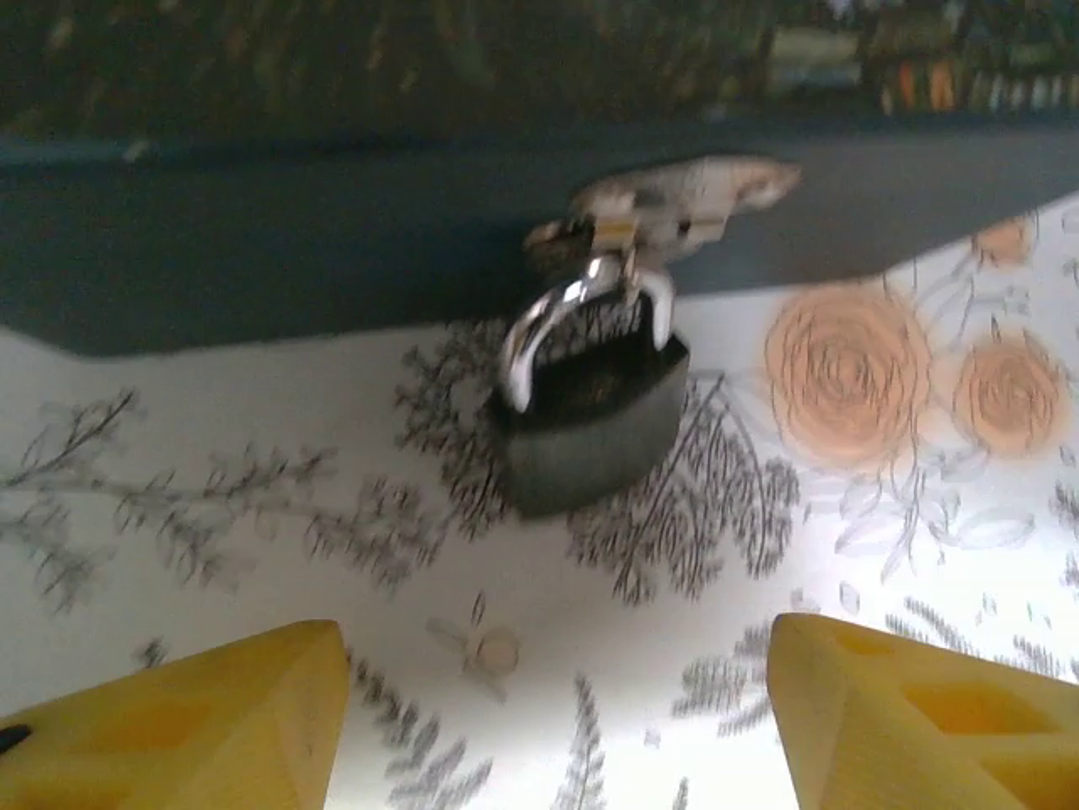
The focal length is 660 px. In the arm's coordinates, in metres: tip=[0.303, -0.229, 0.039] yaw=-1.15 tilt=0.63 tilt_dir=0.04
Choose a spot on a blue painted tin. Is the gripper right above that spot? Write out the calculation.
Blue painted tin: pixel (339, 237)
Spot straight below the gripper: (520, 615)
Error right in the image ~ -0.029 m
Error up in the image ~ 0.046 m
Image right, in the arm's axes = (cos(yaw), sin(yaw)) = (cos(-1.15), sin(-1.15)) = (0.408, -0.913)
Image up, in the arm's axes = (-sin(yaw), cos(yaw)) = (0.913, 0.408)
Move = error right * image right + error up * image up = -0.029 * (0.408, -0.913) + 0.046 * (0.913, 0.408) = (0.030, 0.045) m
New position = tip + move = (0.303, -0.229) + (0.030, 0.045) = (0.333, -0.184) m
Length of the move = sqrt(0.030**2 + 0.045**2) = 0.054 m
Lined up (within 0.02 m)? 0.054 >= 0.02, so no
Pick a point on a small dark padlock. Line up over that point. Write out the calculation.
Small dark padlock: pixel (590, 424)
Spot straight below the gripper: (520, 615)
Error right in the image ~ 0.004 m
Error up in the image ~ 0.031 m
Image right, in the arm's axes = (cos(yaw), sin(yaw)) = (cos(-1.15), sin(-1.15)) = (0.408, -0.913)
Image up, in the arm's axes = (-sin(yaw), cos(yaw)) = (0.913, 0.408)
Move = error right * image right + error up * image up = 0.004 * (0.408, -0.913) + 0.031 * (0.913, 0.408) = (0.030, 0.009) m
New position = tip + move = (0.303, -0.229) + (0.030, 0.009) = (0.333, -0.220) m
Length of the move = sqrt(0.030**2 + 0.009**2) = 0.031 m
Lined up to begin with (within 0.02 m)? 0.031 >= 0.02, so no
